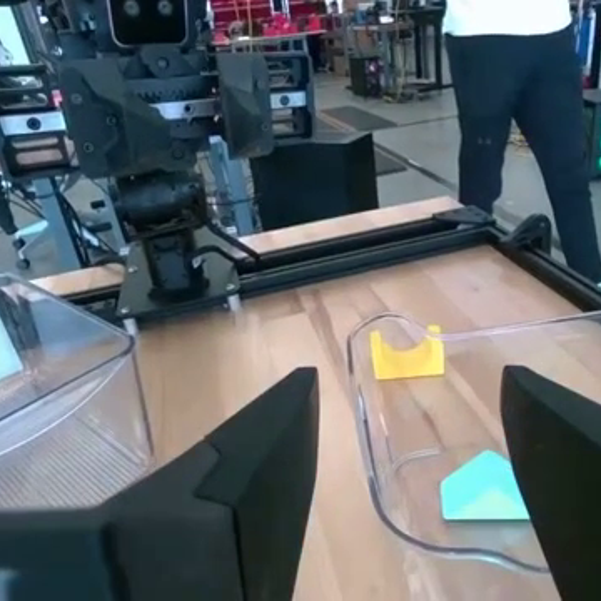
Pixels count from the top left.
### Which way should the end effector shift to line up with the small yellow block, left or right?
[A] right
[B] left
[A]

